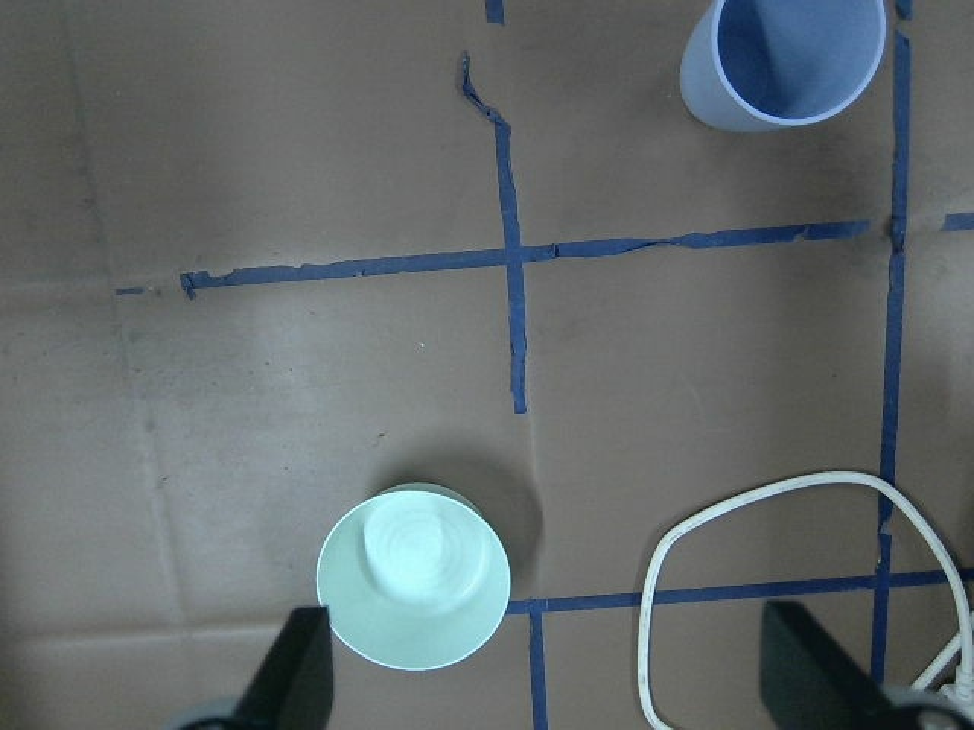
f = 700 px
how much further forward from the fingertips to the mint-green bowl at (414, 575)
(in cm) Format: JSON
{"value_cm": 30.4}
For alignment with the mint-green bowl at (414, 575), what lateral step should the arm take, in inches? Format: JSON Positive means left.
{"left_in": 2.5}
